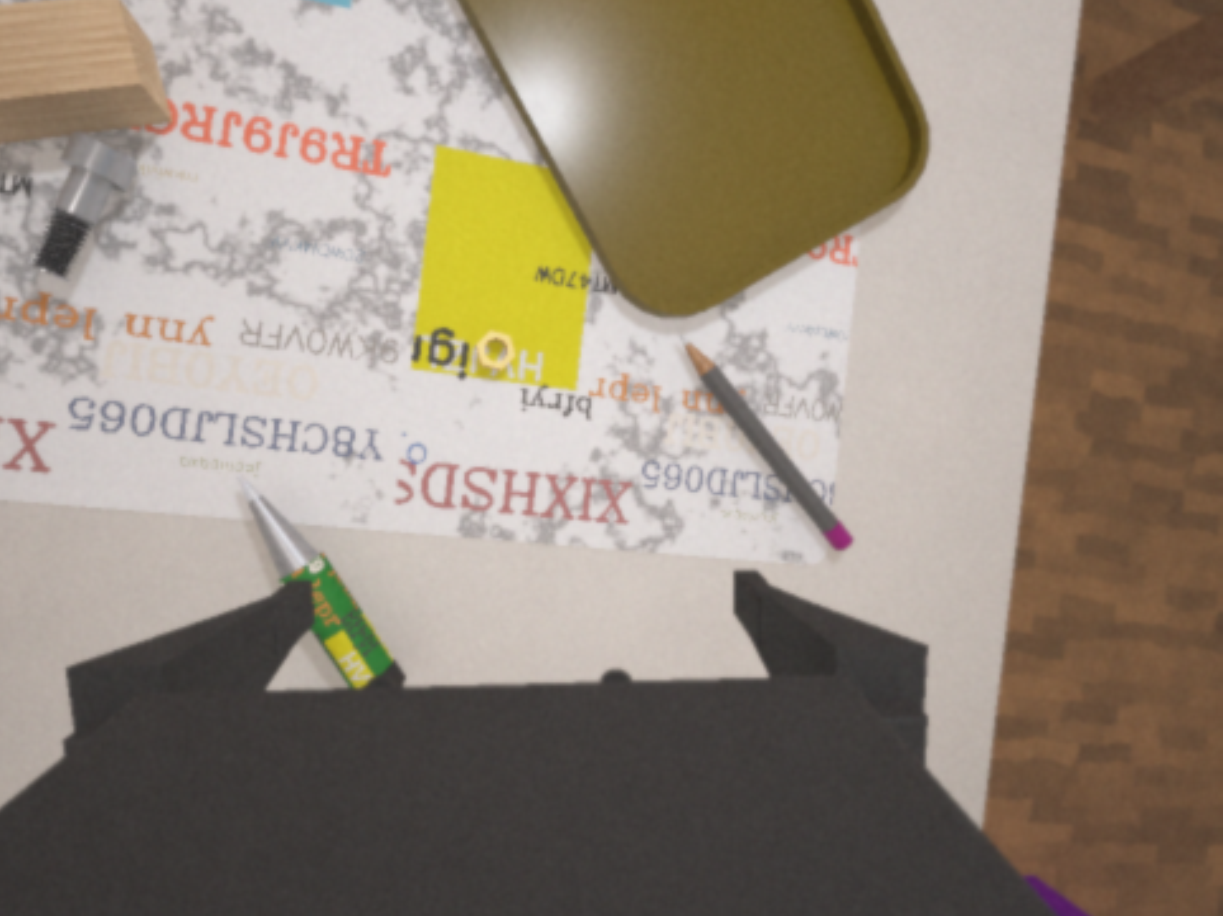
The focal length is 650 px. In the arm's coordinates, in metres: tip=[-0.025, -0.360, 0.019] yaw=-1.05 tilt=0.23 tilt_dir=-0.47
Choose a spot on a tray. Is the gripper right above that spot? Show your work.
Tray: pixel (701, 107)
Spot straight below the gripper: (491, 538)
Gap right in the image ≈ 0.089 m
Gap up in the image ≈ 0.170 m
Image right, in the arm's axes = (cos(yaw), sin(yaw)) = (cos(-1.05), sin(-1.05)) = (0.498, -0.867)
Image up, in the arm's axes = (-sin(yaw), cos(yaw)) = (0.867, 0.498)
Move = gap right · image right + gap up · image up = 0.089 · (0.498, -0.867) + 0.170 · (0.867, 0.498) = (0.192, 0.007) m
Target = tip + move = (-0.025, -0.360) + (0.192, 0.007) = (0.167, -0.353) m
Length of the move = √(0.192² + 0.007²) = 0.192 m
Lined up (within 0.02 m)? 0.192 ≥ 0.02, so no
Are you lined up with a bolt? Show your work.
Bolt: pixel (82, 199)
Spot straight below the gripper: (491, 538)
Gap right in the image ≈ -0.129 m
Gap up in the image ≈ 0.118 m
Image right, in the arm's axes = (cos(yaw), sin(yaw)) = (cos(-1.05), sin(-1.05)) = (0.498, -0.867)
Image up, in the arm's axes = (-sin(yaw), cos(yaw)) = (0.867, 0.498)
Move = gap right · image right + gap up · image up = -0.129 · (0.498, -0.867) + 0.118 · (0.867, 0.498) = (0.038, 0.171) m
Target = tip + move = (-0.025, -0.360) + (0.038, 0.171) = (0.013, -0.189) m
Length of the move = √(0.038² + 0.171²) = 0.175 m
Lined up (within 0.02 m)? 0.175 ≥ 0.02, so no
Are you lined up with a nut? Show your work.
Nut: pixel (508, 351)
Spot straight below the gripper: (491, 538)
Gap right in the image ≈ 0.008 m
Gap up in the image ≈ 0.070 m
Image right, in the arm's axes = (cos(yaw), sin(yaw)) = (cos(-1.05), sin(-1.05)) = (0.498, -0.867)
Image up, in the arm's axes = (-sin(yaw), cos(yaw)) = (0.867, 0.498)
Move = gap right · image right + gap up · image up = 0.008 · (0.498, -0.867) + 0.070 · (0.867, 0.498) = (0.065, 0.028) m
Target = tip + move = (-0.025, -0.360) + (0.065, 0.028) = (0.040, -0.332) m
Length of the move = √(0.065² + 0.028²) = 0.071 m
Lined up (within 0.02 m)? 0.071 ≥ 0.02, so no
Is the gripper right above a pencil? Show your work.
Pencil: pixel (770, 450)
Spot straight below the gripper: (491, 538)
Gap right in the image ≈ 0.113 m
Gap up in the image ≈ 0.031 m
Image right, in the arm's axes = (cos(yaw), sin(yaw)) = (cos(-1.05), sin(-1.05)) = (0.498, -0.867)
Image up, in the arm's axes = (-sin(yaw), cos(yaw)) = (0.867, 0.498)
Move = gap right · image right + gap up · image up = 0.113 · (0.498, -0.867) + 0.031 · (0.867, 0.498) = (0.083, -0.083) m
Target = tip + move = (-0.025, -0.360) + (0.083, -0.083) = (0.058, -0.443) m
Length of the move = √(0.083² + (-0.083)²) = 0.117 m
Lined up (within 0.02 m)? 0.117 ≥ 0.02, so no
